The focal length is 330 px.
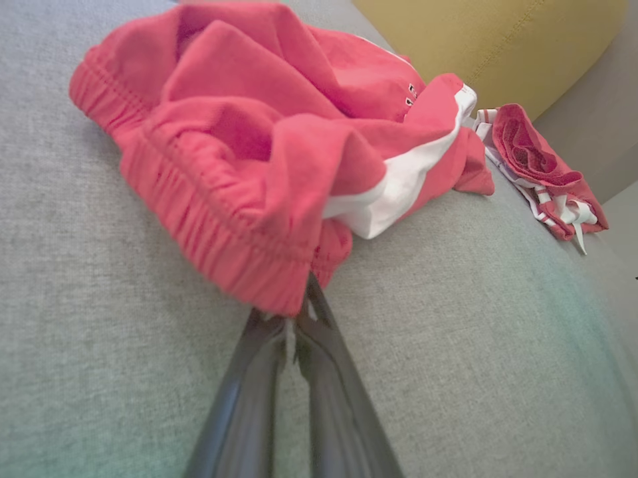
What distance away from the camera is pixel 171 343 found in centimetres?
9.0

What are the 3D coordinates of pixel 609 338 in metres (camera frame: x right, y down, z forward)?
(0.232, 0.080, 0.268)

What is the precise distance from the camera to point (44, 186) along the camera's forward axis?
96 mm

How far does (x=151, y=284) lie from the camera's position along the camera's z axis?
96 mm

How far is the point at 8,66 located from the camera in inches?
4.59

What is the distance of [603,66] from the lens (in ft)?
2.377

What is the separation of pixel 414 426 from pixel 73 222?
0.138m

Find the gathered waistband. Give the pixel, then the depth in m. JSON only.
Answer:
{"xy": [209, 246], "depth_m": 0.076}

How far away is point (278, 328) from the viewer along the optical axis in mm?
79

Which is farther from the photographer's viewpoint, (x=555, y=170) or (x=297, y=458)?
(x=555, y=170)

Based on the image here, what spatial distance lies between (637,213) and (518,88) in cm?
49.1

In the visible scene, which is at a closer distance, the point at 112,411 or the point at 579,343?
the point at 112,411

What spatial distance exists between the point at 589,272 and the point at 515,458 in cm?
26.5

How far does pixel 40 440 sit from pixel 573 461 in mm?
228

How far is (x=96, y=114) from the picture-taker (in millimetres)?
106

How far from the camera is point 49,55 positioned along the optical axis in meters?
0.131

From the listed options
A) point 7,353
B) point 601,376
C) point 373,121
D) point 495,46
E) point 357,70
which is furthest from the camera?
point 495,46

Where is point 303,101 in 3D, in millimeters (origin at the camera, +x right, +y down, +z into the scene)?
(-6, -53, 126)
